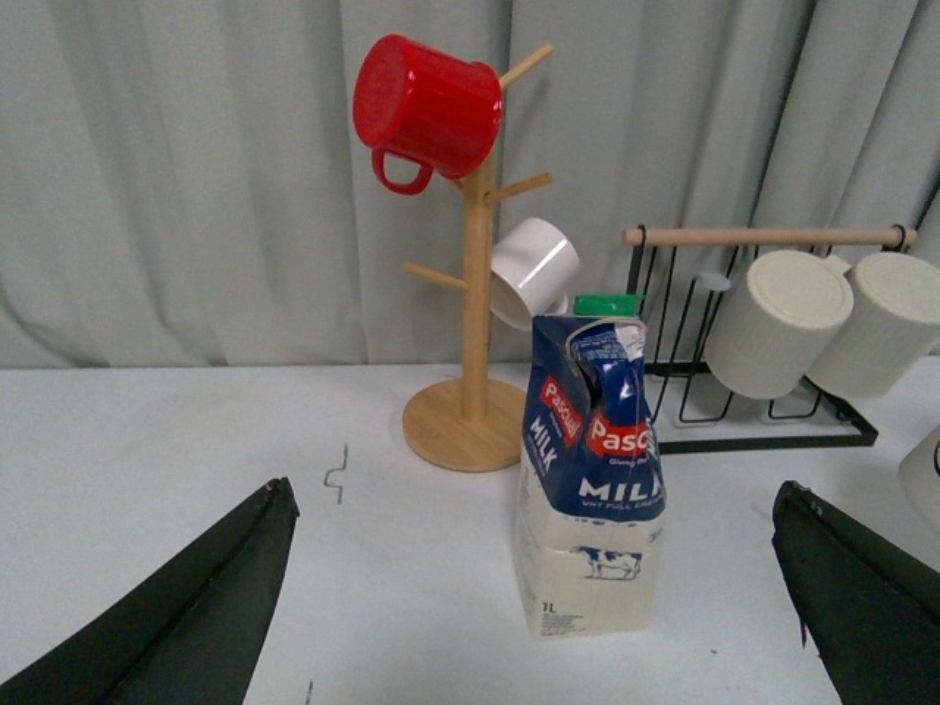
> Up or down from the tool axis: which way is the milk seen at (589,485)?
Down.
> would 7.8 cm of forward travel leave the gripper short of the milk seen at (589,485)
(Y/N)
Y.
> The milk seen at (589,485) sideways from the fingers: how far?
0.049 m to the right.
